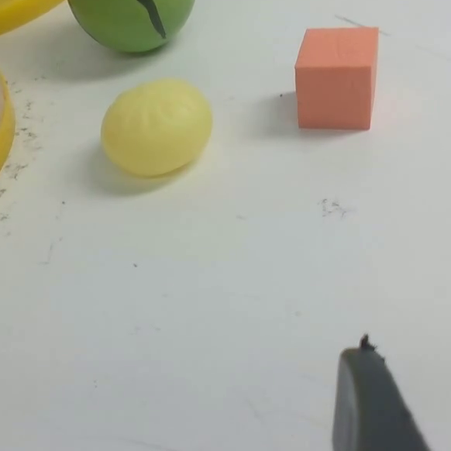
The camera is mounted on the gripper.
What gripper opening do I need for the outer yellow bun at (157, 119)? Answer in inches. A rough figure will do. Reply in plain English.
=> Roughly 2 inches.
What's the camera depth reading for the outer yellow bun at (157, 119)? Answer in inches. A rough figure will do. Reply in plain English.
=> The camera is 12 inches from the outer yellow bun at (157, 119).
